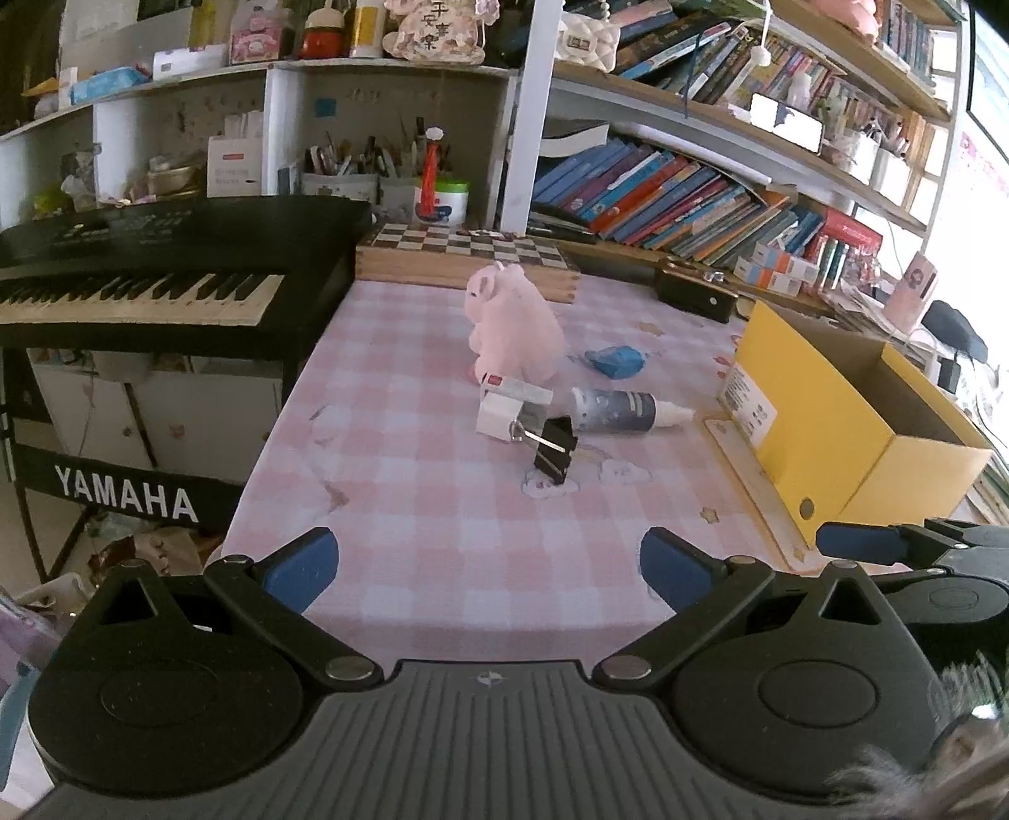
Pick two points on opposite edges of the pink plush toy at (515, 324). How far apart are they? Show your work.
Actual size ≈ 7.3 cm
Edge pixels: (473, 331), (556, 319)
Apparent size = √((556 - 473)² + (331 - 319)²) = 84 px
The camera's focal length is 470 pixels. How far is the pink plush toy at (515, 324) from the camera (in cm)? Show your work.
Distance from the camera = focal length × actual size / apparent size = 470 × 7.3 / 84 = 40.8 cm
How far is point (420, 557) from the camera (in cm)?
26.1
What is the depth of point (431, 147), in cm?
61.5
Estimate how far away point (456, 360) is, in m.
0.443
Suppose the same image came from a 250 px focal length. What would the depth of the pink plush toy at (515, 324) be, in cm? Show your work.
Distance from the camera = focal length × actual size / apparent size = 250 × 7.3 / 84 = 21.7 cm
